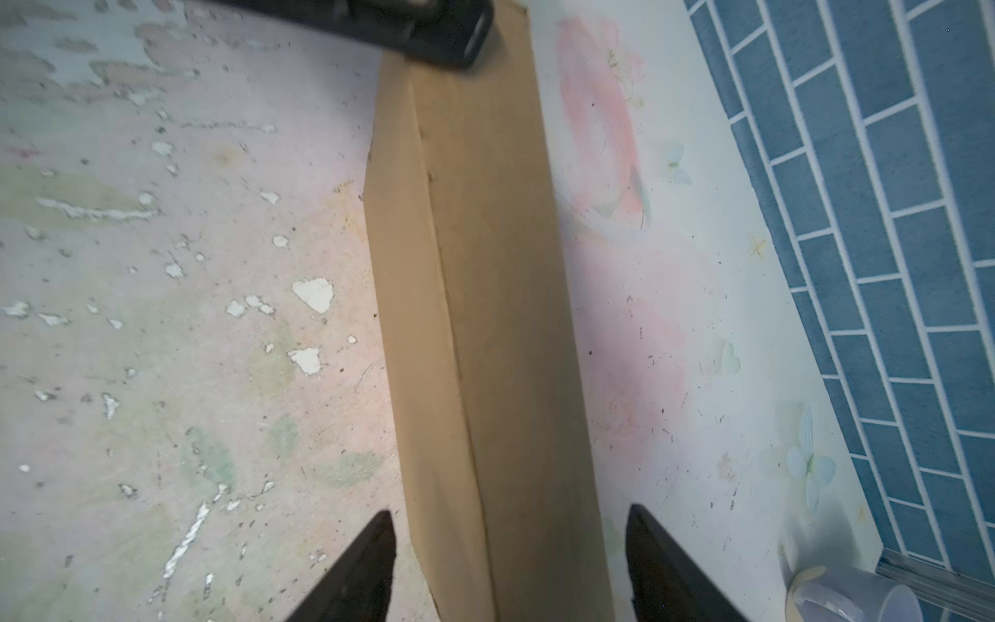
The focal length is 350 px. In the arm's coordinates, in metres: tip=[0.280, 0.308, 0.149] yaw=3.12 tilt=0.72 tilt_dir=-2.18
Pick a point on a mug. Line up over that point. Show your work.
Mug: pixel (837, 592)
Where the gripper would land: (502, 526)
Error right in the image: about 0.378 m
Error up in the image: about -0.151 m
Image right, in the arm's axes = (cos(yaw), sin(yaw)) = (cos(3.12), sin(3.12)) = (-1.000, 0.022)
Image up, in the arm's axes = (-sin(yaw), cos(yaw)) = (-0.022, -1.000)
Move = error right * image right + error up * image up = 0.378 * (-1.000, 0.022) + (-0.151) * (-0.022, -1.000) = (-0.375, 0.159) m
Target = tip + move = (0.280, 0.308) + (-0.375, 0.159) = (-0.095, 0.467) m
Distance to move = sqrt((-0.375)^2 + 0.159^2) = 0.407 m
Lined up before the move (within 0.02 m)? 0.407 >= 0.02, so no
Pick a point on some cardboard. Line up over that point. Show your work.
Cardboard: pixel (461, 206)
Where the gripper would land: (502, 526)
Error right in the image: about -0.015 m
Error up in the image: about 0.078 m
Image right, in the arm's axes = (cos(yaw), sin(yaw)) = (cos(3.12), sin(3.12)) = (-1.000, 0.022)
Image up, in the arm's axes = (-sin(yaw), cos(yaw)) = (-0.022, -1.000)
Move = error right * image right + error up * image up = -0.015 * (-1.000, 0.022) + 0.078 * (-0.022, -1.000) = (0.013, -0.078) m
Target = tip + move = (0.280, 0.308) + (0.013, -0.078) = (0.293, 0.230) m
Distance to move = sqrt(0.013^2 + (-0.078)^2) = 0.079 m
Lined up before the move (within 0.02 m)? 0.079 >= 0.02, so no
